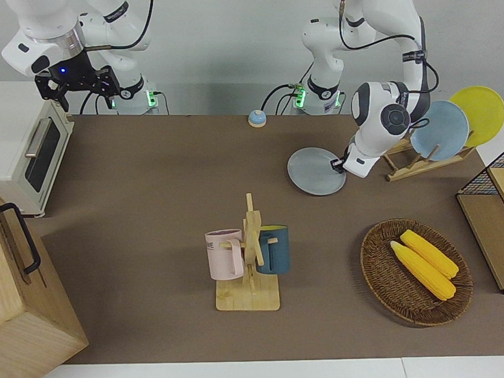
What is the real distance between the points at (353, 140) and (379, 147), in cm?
8.5
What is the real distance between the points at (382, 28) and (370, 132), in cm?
25.7
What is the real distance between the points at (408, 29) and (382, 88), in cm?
14.5
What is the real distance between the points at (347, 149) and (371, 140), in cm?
14.5
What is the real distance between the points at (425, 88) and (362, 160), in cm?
22.5
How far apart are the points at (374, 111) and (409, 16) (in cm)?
23.2
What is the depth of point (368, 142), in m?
0.839
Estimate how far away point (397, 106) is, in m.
0.778
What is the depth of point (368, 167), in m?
0.895
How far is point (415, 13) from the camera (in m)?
0.804
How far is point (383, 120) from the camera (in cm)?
77.4
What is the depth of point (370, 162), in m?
0.895
